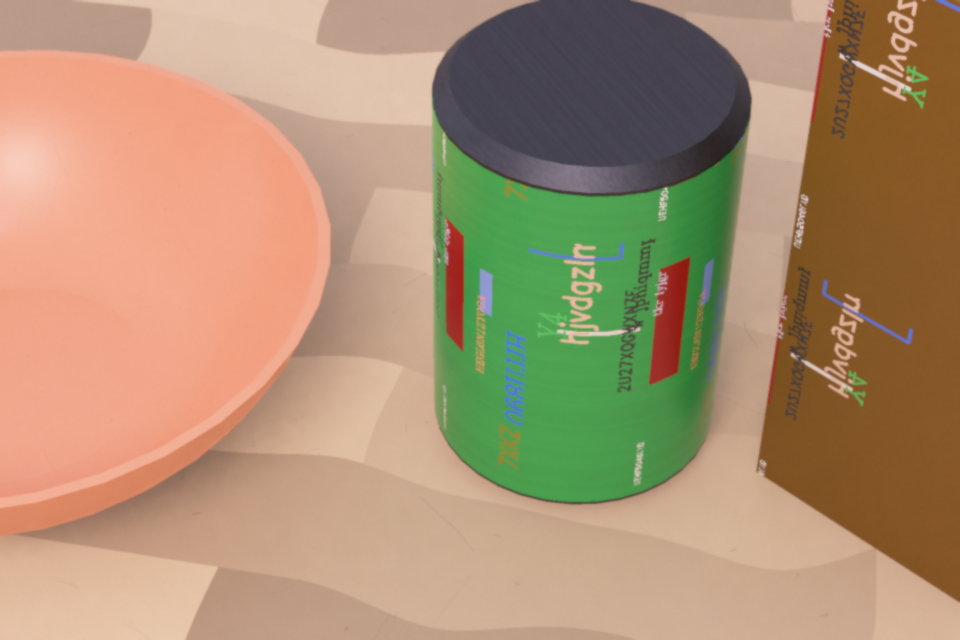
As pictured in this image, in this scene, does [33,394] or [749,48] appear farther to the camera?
[749,48]

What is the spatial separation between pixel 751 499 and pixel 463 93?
13.5cm

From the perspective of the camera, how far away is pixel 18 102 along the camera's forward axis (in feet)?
1.87

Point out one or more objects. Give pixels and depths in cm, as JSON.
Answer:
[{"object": "can", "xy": [583, 244], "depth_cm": 44.7}]

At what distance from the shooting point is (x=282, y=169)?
0.54 meters

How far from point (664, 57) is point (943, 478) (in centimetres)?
11.8

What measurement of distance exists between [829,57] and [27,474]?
0.23 meters

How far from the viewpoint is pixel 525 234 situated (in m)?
0.45

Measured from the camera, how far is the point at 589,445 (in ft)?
1.61

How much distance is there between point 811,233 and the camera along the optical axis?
0.46m

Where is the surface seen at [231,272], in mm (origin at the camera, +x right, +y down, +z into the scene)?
(-68, -13, 548)

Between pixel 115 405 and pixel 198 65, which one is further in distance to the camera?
pixel 198 65

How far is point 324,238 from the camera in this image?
1.676 ft

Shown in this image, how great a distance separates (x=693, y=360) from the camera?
0.49 meters

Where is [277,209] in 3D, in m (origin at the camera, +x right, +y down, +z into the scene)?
(-0.054, -0.030, 0.539)

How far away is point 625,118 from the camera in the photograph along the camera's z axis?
449 millimetres

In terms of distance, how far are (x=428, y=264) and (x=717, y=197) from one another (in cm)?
14.2
